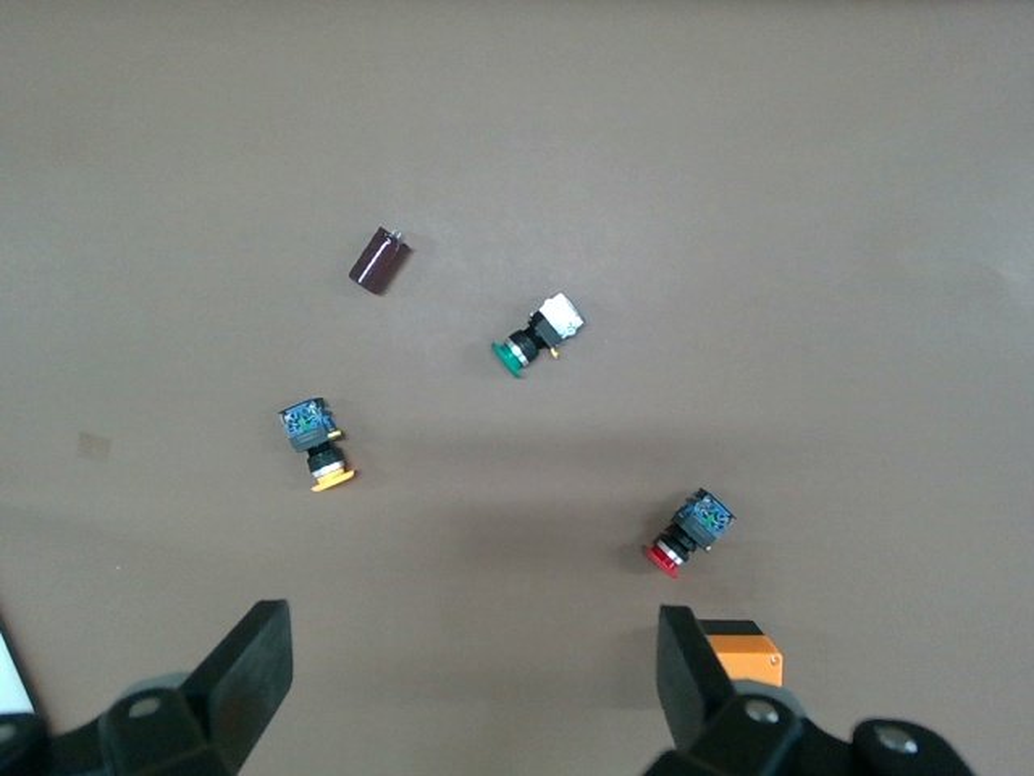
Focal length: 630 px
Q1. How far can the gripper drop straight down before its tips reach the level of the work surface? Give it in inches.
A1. The fingertips are 15.9 inches off the work surface.

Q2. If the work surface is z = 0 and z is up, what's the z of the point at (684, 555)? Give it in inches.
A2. The point at (684, 555) is 0.9 inches above the work surface.

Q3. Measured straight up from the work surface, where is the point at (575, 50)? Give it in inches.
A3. Measured up from the work surface, the point at (575, 50) is at 0.0 inches.

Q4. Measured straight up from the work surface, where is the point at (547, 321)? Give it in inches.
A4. Measured up from the work surface, the point at (547, 321) is at 1.1 inches.

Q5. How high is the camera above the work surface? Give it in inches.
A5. The camera is 22.1 inches above the work surface.

